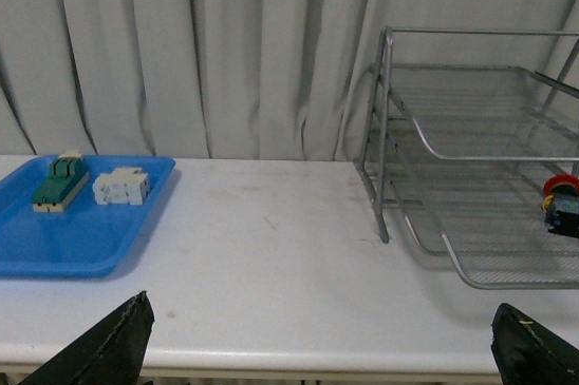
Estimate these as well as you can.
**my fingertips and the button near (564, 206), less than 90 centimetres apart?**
yes

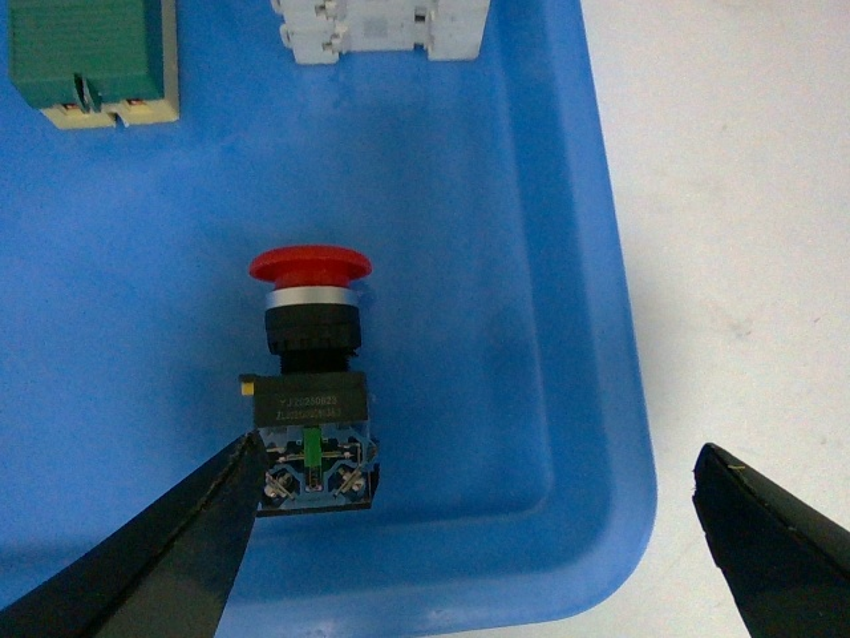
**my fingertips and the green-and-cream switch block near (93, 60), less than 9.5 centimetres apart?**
no

